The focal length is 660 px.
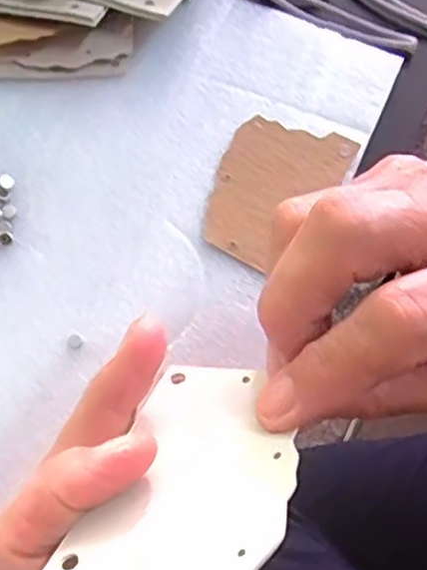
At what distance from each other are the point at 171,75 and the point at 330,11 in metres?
0.091

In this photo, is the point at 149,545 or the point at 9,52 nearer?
the point at 149,545

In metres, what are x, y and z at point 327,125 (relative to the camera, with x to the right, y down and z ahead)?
(0.056, -0.077, 0.325)

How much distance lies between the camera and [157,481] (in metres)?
0.178

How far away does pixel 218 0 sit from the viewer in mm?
356

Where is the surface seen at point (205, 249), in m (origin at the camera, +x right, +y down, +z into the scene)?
(-0.004, -0.016, 0.306)

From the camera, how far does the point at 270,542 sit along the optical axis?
0.491 ft

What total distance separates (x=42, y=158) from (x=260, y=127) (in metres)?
0.106

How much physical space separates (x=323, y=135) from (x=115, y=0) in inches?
4.69

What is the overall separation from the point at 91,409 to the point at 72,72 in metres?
0.211

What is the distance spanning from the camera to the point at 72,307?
0.991ft

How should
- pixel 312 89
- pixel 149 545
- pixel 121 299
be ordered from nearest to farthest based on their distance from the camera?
pixel 149 545 < pixel 121 299 < pixel 312 89

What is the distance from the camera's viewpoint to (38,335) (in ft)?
0.980

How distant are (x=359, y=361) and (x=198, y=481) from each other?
5.3cm

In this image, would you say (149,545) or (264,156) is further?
(264,156)

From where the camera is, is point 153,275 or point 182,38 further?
point 182,38

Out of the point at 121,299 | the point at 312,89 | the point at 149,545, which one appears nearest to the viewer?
the point at 149,545

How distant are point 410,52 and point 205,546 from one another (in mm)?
284

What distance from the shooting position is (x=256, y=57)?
0.343m

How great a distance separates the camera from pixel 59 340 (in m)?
0.297

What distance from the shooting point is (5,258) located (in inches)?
12.28

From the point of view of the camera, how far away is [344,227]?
0.166 metres

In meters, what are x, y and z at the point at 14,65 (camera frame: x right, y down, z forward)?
(-0.098, -0.109, 0.346)
